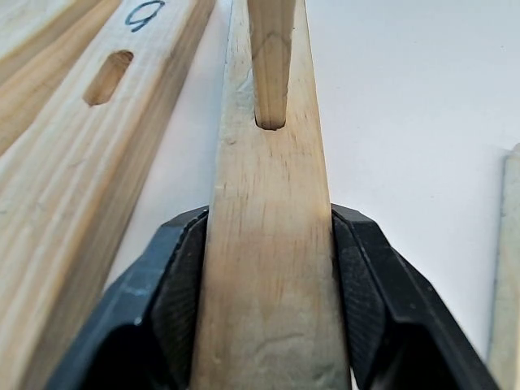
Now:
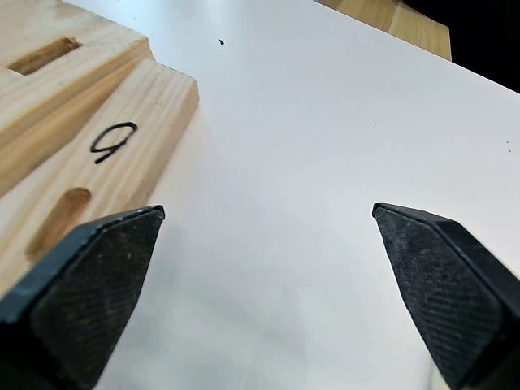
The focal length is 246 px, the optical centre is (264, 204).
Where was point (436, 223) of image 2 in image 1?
on the gripper
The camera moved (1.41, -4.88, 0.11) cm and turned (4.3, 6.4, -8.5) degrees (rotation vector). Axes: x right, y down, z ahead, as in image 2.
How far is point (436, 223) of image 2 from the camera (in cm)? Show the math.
In image 1: it moves with the camera, so can't triangulate
Estimated depth ≈ 6.8 cm
